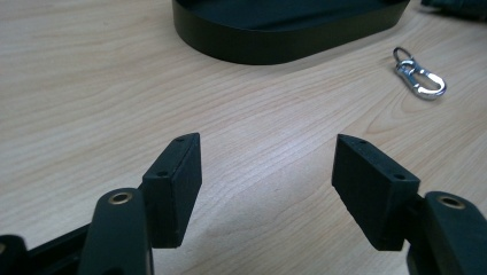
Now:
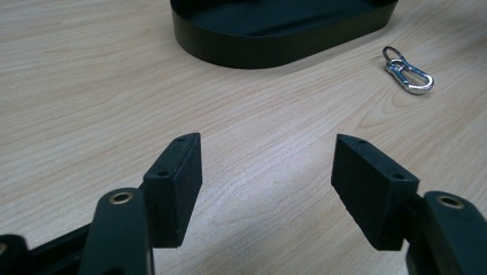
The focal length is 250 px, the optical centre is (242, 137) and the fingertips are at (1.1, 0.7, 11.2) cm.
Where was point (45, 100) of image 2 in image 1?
[30, 89]
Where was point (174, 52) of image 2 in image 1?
[172, 43]
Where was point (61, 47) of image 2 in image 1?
[51, 32]
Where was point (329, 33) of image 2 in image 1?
[337, 31]
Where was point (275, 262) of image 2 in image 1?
out of view
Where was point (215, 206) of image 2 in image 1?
[211, 214]
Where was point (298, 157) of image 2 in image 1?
[301, 163]
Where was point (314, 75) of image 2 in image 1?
[320, 74]
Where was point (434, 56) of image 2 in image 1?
[446, 60]
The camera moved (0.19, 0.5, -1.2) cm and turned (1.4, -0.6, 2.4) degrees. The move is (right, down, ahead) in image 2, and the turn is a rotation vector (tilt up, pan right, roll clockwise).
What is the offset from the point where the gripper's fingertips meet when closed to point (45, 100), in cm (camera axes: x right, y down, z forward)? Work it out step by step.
Same point in image 1: (30, 89)
Lens distortion: small
With the camera's turn undone = (30, 89) rotated by (-1.4, 0.6, -2.4) degrees = (34, 104)
Parallax in x = 34 - 45 = -11 px
Pixels from centre = 34 - 242 = -208 px
Depth = (focal length * move right - pixels from centre * move ahead) / parallax = (250 * 0.19 - (-208) * (-1.2)) / (-11) = (47.5 - 249.6) / (-11) = -202.1 / (-11) = 18.4 cm
Right of the camera ~ -14.7 cm
Down from the camera ~ -2.8 cm
Offset = (right, down, depth) - fingertips = (-14.7, -2.8, 18.4) - (1.1, 0.7, 11.2) = (-15.8, -3.5, 7.2) cm
Is that point where the fingertips would close? no
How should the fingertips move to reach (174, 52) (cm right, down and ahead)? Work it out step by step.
Same point in image 1: (172, 43)
Lens distortion: small
With the camera's turn undone = (172, 43) rotated by (-1.4, 0.6, -2.4) degrees = (172, 53)
Parallax in x = 172 - 174 = -2 px, too small to triangulate
Depth ~ 23.9 cm
Right of the camera = (x - centre x) * depth / focal length = (174 - 242) * 23.9 / 250 = -6.5 cm
Down from the camera = (y - centre y) * depth / focal length = (52 - 137) * 23.9 / 250 = -8.1 cm
Offset = (right, down, depth) - fingertips = (-6.5, -8.1, 23.9) - (1.1, 0.7, 11.2) = (-7.6, -8.8, 12.7) cm
Is that point where the fingertips would close? no
